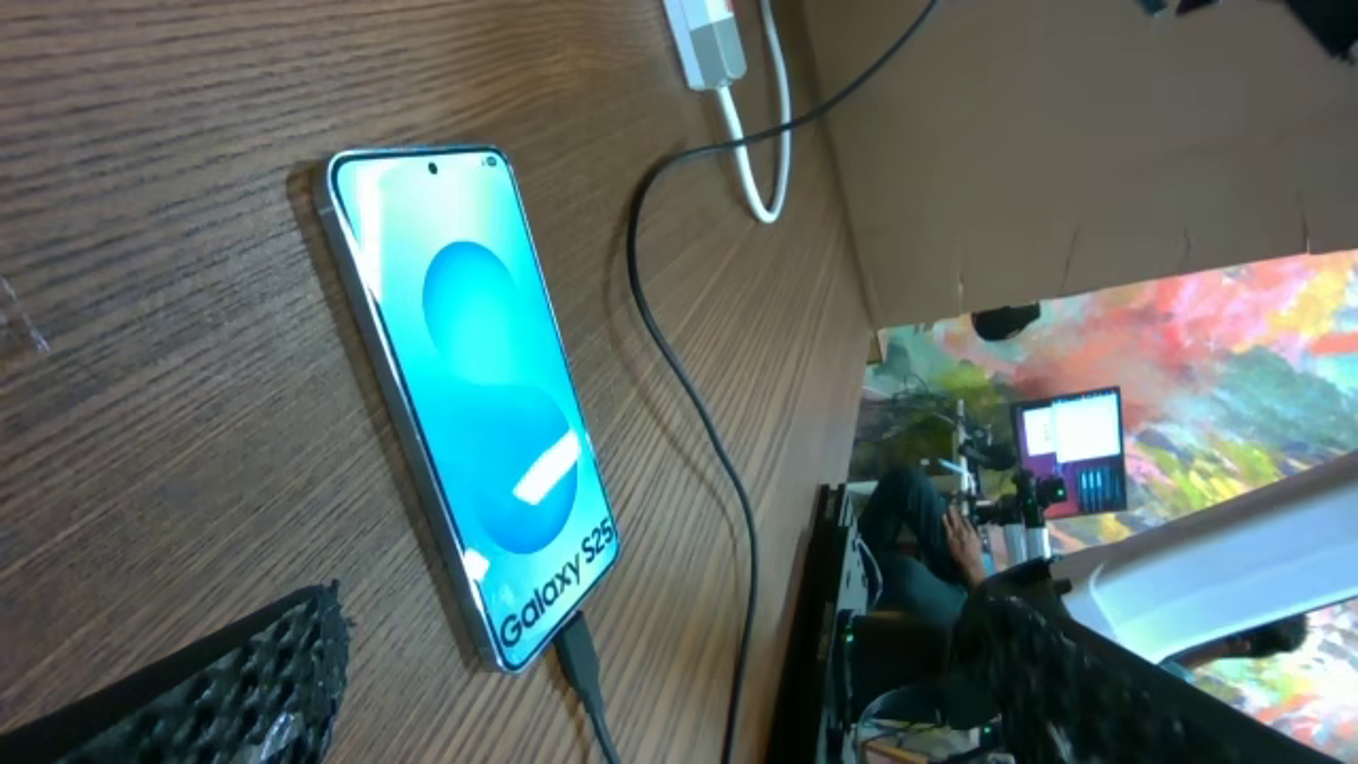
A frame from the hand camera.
How long is the phone physically? Report lengths in centimeters. Just the number. -> 14.3
depth from camera for the phone
Report lengths in centimeters. Just the number. -> 18.1
